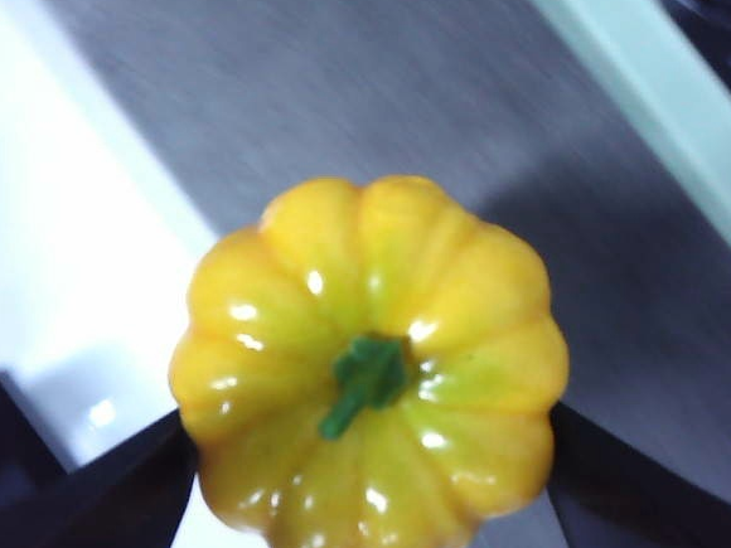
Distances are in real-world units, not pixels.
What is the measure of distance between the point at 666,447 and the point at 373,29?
0.648 ft

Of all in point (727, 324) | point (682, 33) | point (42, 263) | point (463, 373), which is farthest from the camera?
point (42, 263)

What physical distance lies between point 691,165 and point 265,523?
0.141 m

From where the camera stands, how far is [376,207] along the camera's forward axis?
0.104m

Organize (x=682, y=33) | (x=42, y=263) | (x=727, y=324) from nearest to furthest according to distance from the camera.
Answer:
(x=682, y=33) < (x=727, y=324) < (x=42, y=263)

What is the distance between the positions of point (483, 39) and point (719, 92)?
0.091m

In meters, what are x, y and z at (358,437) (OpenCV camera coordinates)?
(-0.001, 0.029, 0.099)

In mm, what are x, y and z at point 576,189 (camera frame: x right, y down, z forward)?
(79, -32, 214)

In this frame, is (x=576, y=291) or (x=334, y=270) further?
(x=576, y=291)

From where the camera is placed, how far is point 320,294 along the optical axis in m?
0.100

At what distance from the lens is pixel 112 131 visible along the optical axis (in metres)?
0.253

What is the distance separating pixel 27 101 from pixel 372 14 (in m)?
0.162

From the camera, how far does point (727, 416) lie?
0.689 ft

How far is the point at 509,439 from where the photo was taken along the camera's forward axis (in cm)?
9.8

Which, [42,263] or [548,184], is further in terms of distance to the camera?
[42,263]

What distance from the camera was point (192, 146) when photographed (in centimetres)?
24.5

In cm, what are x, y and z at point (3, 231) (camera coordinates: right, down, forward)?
(-16.9, -2.0, 26.8)

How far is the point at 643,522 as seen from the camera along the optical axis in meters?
0.081

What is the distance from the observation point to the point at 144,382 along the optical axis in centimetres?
25.9

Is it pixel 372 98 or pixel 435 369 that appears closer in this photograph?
pixel 435 369

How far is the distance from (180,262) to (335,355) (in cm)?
17.0

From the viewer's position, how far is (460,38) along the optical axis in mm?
219

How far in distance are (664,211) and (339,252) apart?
0.518ft
